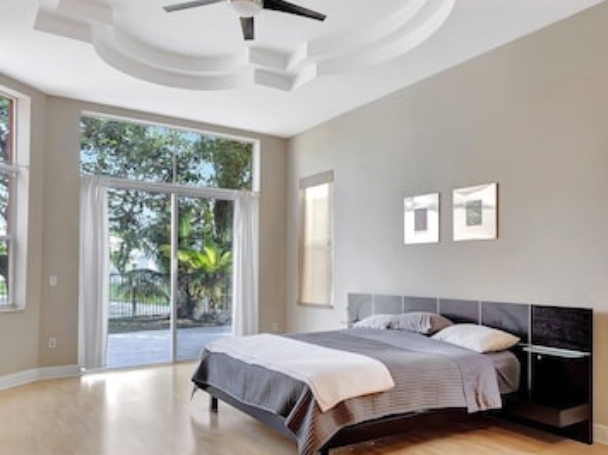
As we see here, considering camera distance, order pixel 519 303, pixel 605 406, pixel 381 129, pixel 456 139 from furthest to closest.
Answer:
1. pixel 381 129
2. pixel 456 139
3. pixel 519 303
4. pixel 605 406

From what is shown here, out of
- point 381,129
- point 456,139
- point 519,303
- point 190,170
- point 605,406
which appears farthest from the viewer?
point 190,170

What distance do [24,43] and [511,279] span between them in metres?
4.48

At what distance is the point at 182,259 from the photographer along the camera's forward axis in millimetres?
6624

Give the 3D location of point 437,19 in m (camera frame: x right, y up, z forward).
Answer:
(1.04, 1.59, 4.04)

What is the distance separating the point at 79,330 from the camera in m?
5.89

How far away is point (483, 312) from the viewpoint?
4267 millimetres

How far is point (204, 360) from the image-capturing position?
13.7ft

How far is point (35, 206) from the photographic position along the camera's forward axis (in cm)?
569

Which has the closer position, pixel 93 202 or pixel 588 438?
pixel 588 438

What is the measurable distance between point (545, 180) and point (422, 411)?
2.02 metres

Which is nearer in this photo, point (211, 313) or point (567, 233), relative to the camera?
point (567, 233)

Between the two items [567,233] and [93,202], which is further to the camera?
[93,202]

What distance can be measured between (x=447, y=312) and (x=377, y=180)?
1766 millimetres

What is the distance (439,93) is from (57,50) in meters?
3.40

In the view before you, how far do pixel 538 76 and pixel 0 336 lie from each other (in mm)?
5471

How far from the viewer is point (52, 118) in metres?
5.94

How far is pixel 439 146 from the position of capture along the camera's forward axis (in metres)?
4.92

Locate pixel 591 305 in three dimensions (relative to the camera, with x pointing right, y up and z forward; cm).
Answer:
(205, -56, 350)

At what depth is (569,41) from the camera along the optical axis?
3.80 metres

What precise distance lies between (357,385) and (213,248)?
4.16 meters

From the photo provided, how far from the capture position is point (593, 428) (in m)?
3.41

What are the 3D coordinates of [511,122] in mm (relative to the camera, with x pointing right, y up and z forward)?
(1719, 860, 4216)
